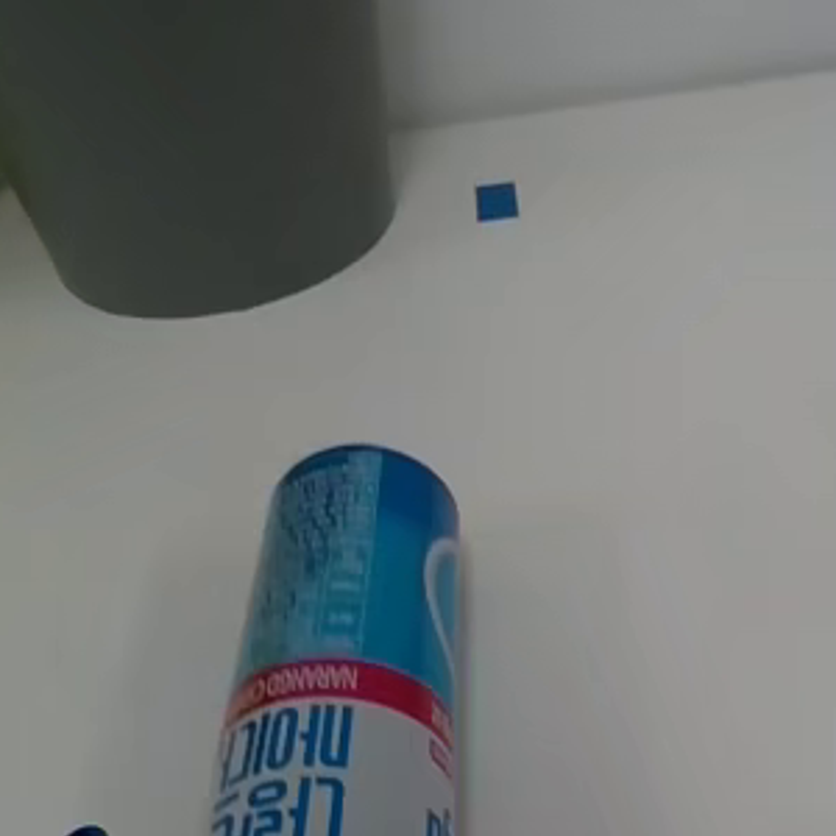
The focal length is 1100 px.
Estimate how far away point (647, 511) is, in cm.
34.0
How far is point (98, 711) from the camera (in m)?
0.30
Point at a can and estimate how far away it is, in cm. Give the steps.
Location: (333, 725)
Opposite edges: (229, 706), (459, 751)
Size in pixels = sqrt((459 - 229)^2 + (751 - 706)^2) = 234 px
True size: about 5.1 cm
Depth = focal length * true size / size in pixels = 1100 * 5.1 / 234 = 24.0 cm
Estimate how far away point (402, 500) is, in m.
0.28
